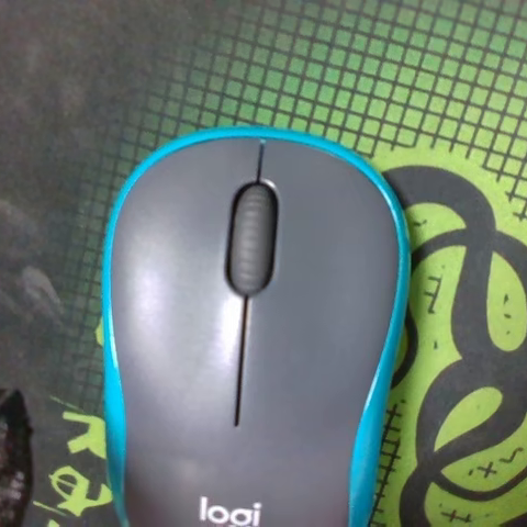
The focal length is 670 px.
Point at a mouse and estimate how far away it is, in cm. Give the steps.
Location: (256, 255)
Edge pixels: (103, 326), (403, 326)
Span in the image = 403 - 103 = 300 px
Real span ≈ 5.3 cm
Depth = focal length · real span / span in the image = 670 · 5.3 / 300 = 11.8 cm
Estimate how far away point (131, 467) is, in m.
0.120
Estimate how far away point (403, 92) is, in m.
0.130
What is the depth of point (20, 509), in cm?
11.7
